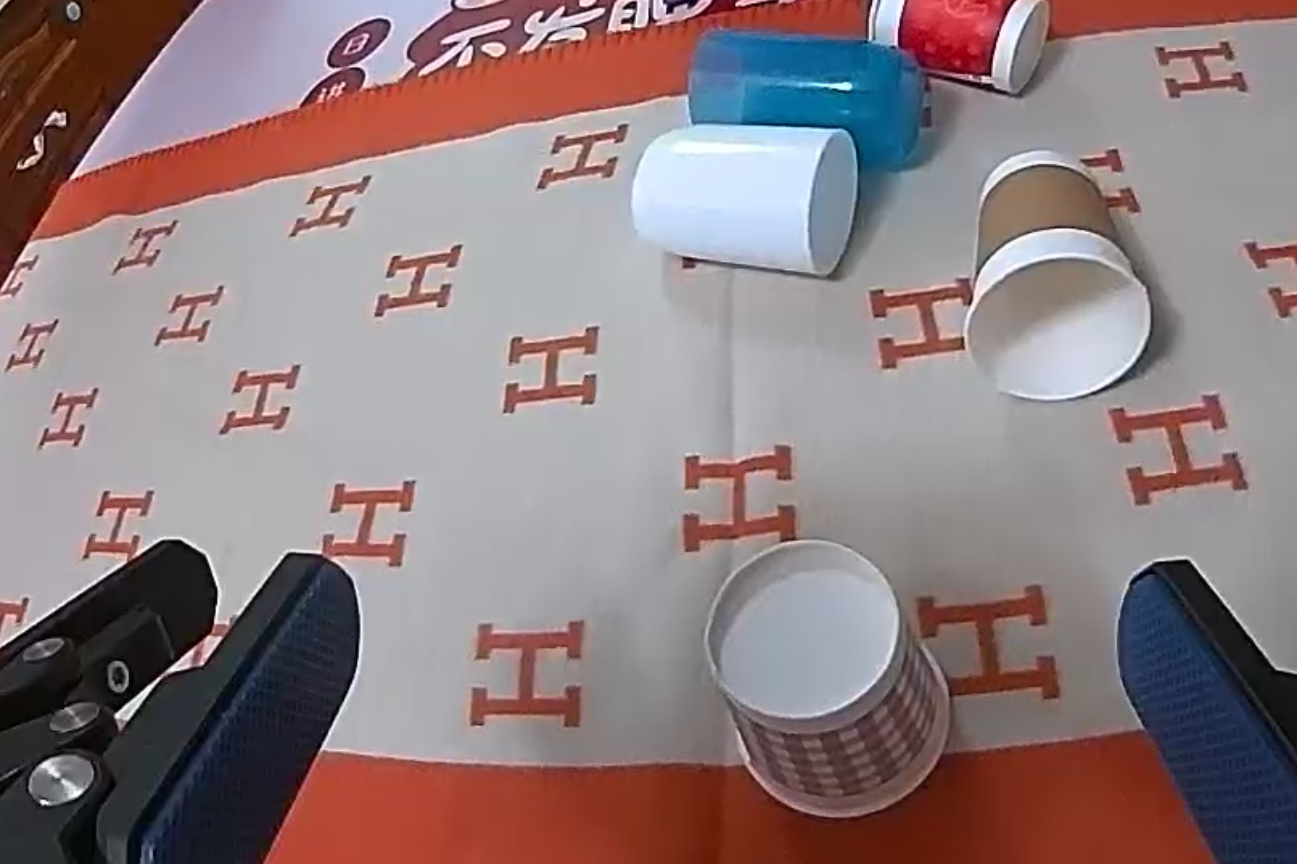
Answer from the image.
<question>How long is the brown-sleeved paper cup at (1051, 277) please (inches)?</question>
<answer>It comes to about 4.1 in.</answer>
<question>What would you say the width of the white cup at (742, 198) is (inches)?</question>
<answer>Around 2.6 in, I'd say.</answer>
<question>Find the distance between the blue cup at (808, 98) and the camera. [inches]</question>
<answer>It's about 19.2 in away.</answer>
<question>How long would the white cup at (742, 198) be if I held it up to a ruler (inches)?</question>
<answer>It's 4.3 in long.</answer>
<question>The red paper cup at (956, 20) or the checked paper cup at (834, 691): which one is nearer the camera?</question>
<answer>Looks like the checked paper cup.</answer>
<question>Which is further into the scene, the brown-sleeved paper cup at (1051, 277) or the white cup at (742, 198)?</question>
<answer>Looks like the white cup.</answer>
